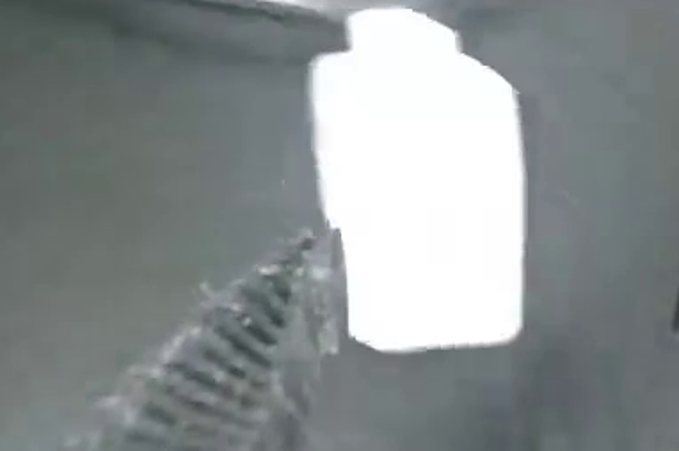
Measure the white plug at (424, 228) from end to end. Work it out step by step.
Actual size ≈ 6.8 cm
Endpoints: (408, 10), (433, 346)
Apparent size = √((433 - 408)² + (346 - 10)²) = 337 px
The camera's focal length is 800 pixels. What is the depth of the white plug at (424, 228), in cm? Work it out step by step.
Depth = focal length × actual size / apparent size = 800 × 6.8 / 337 = 16.1 cm
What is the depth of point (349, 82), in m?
0.151
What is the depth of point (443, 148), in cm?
15.7
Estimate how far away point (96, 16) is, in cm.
14.1
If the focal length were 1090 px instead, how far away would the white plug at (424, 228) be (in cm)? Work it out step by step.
Depth = focal length × actual size / apparent size = 1090 × 6.8 / 337 = 22.0 cm
